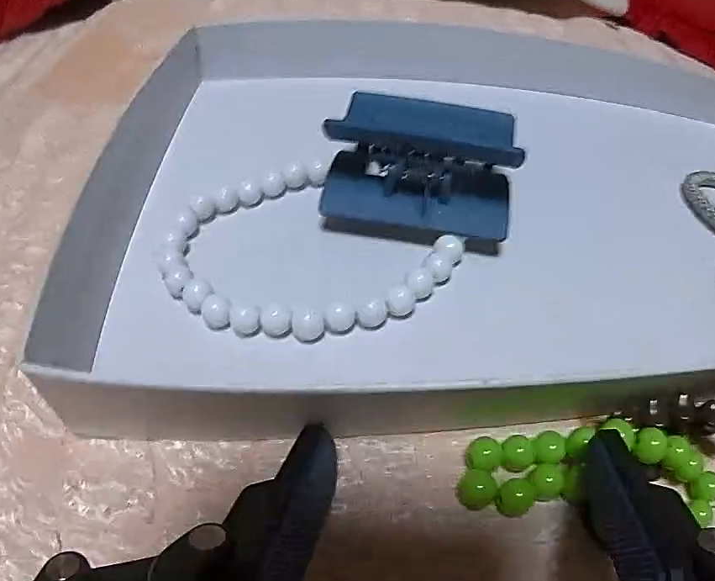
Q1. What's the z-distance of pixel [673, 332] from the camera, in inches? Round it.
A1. Looks like 6 inches.

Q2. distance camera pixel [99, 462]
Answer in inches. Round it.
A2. I'd estimate 5 inches.

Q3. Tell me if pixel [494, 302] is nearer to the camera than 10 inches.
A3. yes

